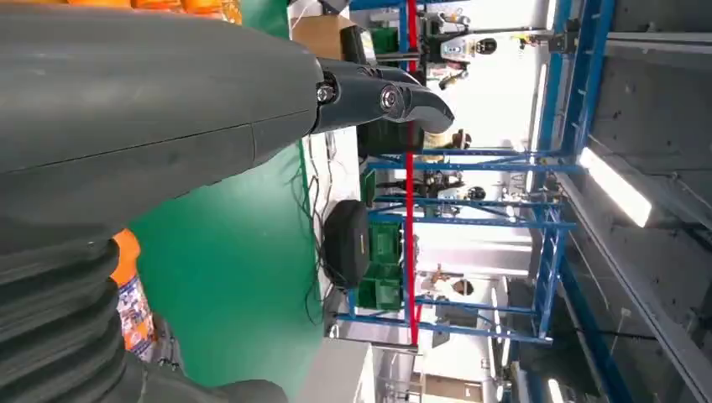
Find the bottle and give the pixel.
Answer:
(127, 290)

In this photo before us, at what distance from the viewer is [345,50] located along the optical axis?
2.781ft
